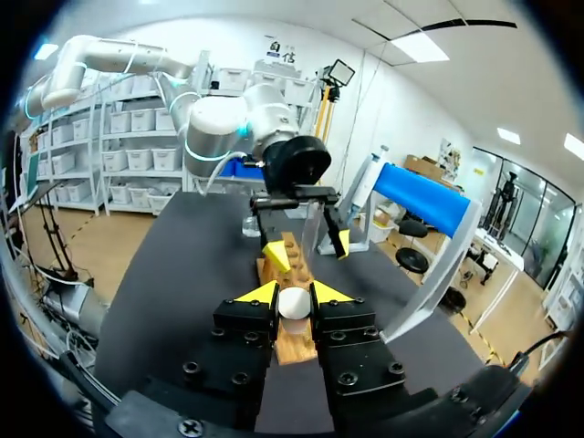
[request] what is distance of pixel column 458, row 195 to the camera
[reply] Roughly 22.3 cm.
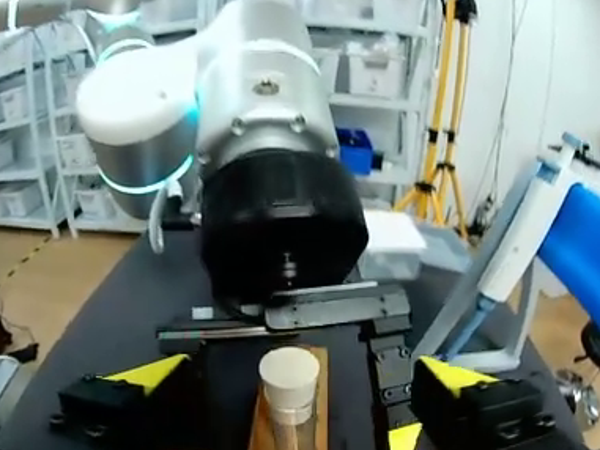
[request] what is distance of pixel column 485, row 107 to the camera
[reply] Roughly 205.8 cm.
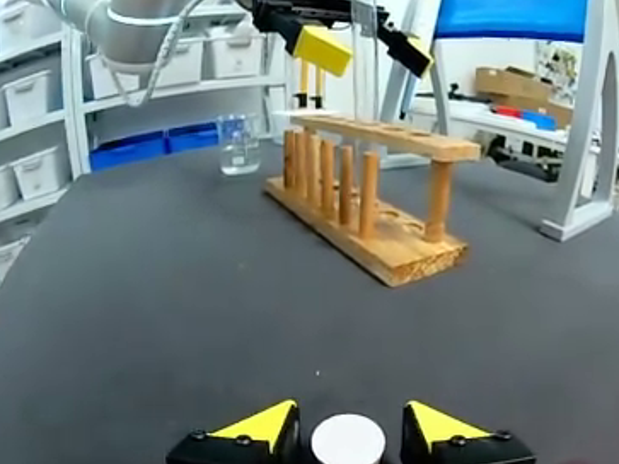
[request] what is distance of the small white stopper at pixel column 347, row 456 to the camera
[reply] Roughly 8.6 cm.
